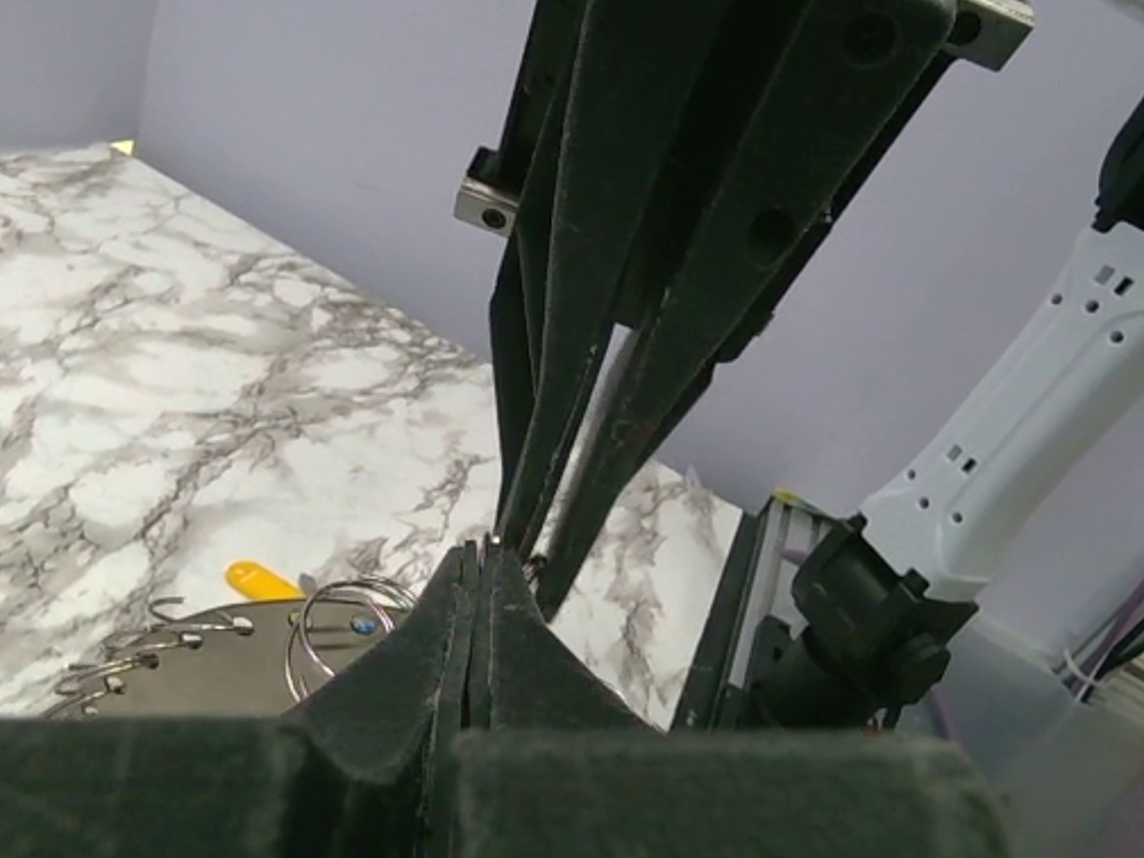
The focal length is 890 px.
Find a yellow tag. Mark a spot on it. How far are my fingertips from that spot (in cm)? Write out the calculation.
Where the fingertips would meet: at (483, 572), depth: about 14.9 cm
Yellow tag: at (250, 579), depth: about 47.9 cm
Ahead = object depth - fingertip depth = 47.9 - 14.9 = 33.0 cm
Right of the fingertips: about -13.9 cm
Down from the fingertips: about 4.6 cm
Total distance = sqrt(ahead^2 + right^2 + down^2) = sqrt(33.0^2 + (-13.9)^2 + 4.6^2) = 36.1 cm
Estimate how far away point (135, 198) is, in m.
0.800
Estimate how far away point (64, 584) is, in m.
0.431
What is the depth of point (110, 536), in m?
0.467
